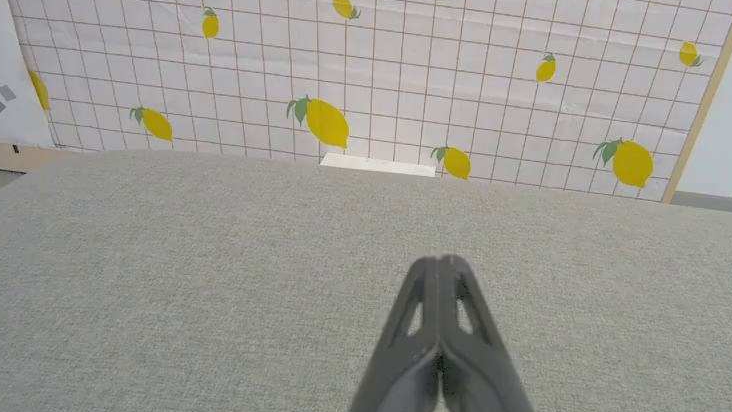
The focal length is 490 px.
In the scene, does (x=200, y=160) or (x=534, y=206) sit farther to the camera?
(x=200, y=160)

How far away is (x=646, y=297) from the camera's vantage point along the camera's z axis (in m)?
0.29

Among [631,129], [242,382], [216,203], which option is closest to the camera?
[242,382]

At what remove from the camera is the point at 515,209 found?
39.1 centimetres

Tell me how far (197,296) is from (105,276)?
62 mm

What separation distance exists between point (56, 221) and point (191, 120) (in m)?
0.70

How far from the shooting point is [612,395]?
0.732ft

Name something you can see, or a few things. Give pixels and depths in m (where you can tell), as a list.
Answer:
- grey fabric bench (84, 345): 0.258 m
- white box (377, 164)
- lemon-printed grid panel (383, 46): 0.887 m

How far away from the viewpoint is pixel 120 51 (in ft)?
3.21

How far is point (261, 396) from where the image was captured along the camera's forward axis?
0.753 feet

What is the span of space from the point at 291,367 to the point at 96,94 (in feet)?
3.21

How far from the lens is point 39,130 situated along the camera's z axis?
3.617 feet

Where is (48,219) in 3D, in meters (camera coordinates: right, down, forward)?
(-0.224, 0.010, 0.370)

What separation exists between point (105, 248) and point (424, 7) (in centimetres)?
68.1

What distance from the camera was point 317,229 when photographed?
0.35 meters

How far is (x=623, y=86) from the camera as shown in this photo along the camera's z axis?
84.5 centimetres

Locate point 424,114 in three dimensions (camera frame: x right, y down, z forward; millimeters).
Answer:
(112, -174, 934)

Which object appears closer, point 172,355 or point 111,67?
point 172,355
